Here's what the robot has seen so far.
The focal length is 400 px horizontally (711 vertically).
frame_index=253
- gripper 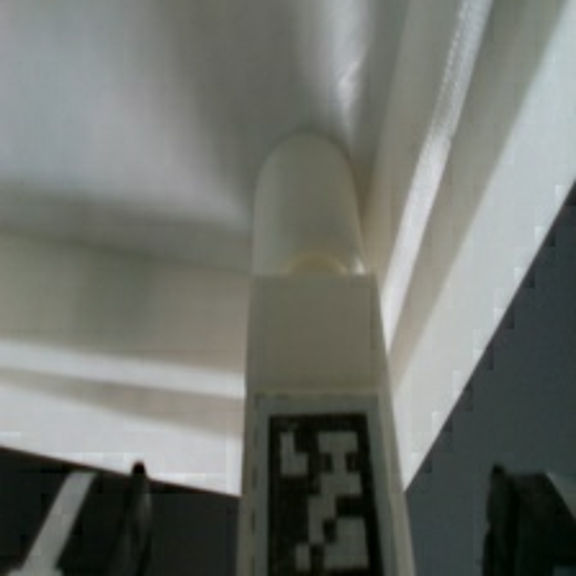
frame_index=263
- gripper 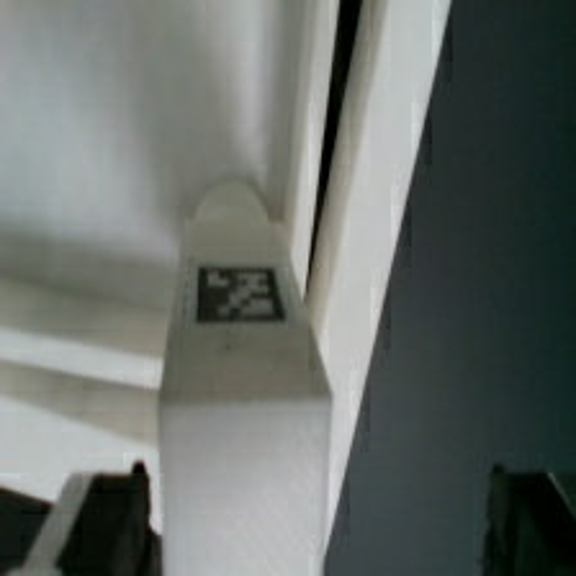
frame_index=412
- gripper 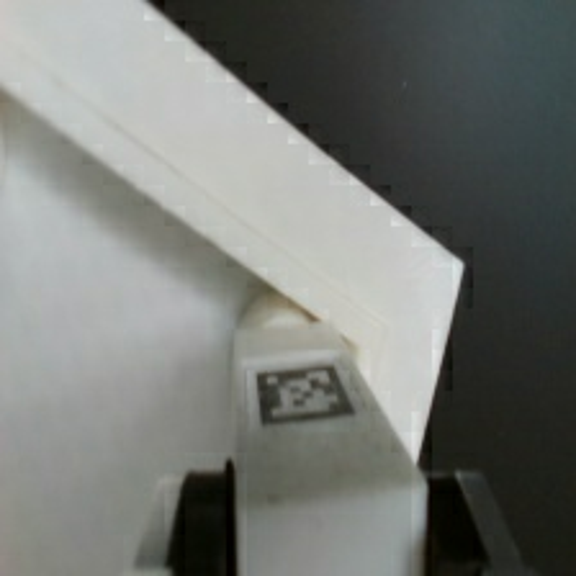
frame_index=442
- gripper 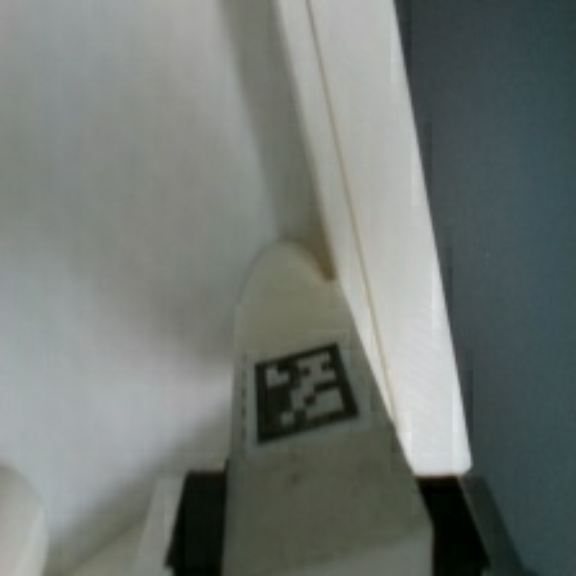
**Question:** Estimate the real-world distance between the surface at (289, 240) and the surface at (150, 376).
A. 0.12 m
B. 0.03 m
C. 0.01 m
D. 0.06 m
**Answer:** D

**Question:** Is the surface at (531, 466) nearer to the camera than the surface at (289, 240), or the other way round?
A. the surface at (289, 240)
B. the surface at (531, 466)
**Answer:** A

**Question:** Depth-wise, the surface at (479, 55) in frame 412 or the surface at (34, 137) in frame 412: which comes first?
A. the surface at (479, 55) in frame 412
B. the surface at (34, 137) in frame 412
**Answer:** B

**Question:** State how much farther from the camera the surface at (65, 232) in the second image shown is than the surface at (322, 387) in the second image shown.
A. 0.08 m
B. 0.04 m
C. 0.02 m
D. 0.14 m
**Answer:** A

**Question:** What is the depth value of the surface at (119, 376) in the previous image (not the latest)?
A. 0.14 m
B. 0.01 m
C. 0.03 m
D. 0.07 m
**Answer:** A

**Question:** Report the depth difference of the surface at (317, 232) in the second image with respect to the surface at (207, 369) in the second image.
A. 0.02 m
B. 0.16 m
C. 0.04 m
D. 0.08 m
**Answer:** D

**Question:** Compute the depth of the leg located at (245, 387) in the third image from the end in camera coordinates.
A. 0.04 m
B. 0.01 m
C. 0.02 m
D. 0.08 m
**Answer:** D

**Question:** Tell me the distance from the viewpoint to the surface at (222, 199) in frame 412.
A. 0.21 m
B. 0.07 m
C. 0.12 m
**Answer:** C

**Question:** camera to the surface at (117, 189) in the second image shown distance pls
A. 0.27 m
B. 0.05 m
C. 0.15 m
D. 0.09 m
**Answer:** C

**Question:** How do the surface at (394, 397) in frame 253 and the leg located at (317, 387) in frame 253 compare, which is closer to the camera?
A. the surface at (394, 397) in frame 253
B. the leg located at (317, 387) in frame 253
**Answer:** B

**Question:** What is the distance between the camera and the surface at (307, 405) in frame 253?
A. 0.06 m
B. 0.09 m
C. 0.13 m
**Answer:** B

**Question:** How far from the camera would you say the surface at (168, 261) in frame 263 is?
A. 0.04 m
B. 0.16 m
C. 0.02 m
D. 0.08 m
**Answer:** B

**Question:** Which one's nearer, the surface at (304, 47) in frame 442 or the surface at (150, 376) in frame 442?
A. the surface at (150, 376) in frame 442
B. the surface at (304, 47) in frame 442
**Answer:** B

